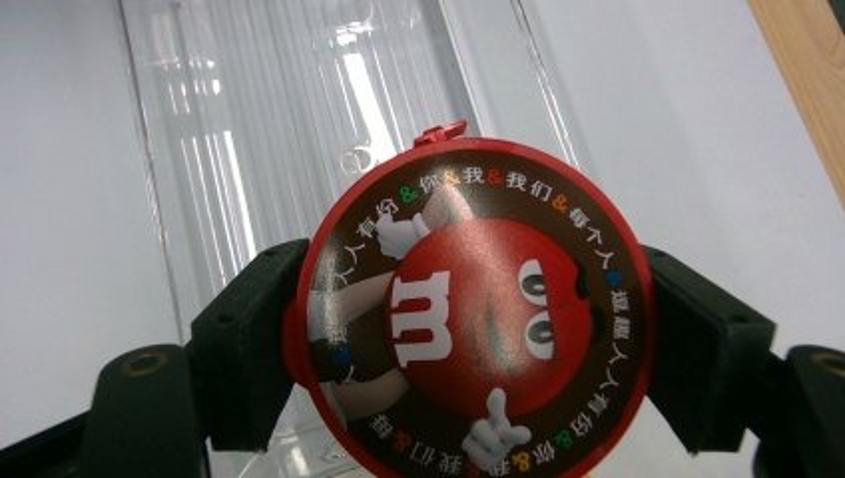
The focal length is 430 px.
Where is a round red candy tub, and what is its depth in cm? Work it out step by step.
Position in the image: (469, 309)
Endpoints: (295, 299), (650, 299)
Span in the image = 650 − 295 = 355 px
True span ≈ 6.3 cm
Distance = focal length × true span / span in the image = 430 × 6.3 / 355 = 7.6 cm
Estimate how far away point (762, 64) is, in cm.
28.8
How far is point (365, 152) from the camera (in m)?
0.238
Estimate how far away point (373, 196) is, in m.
0.077
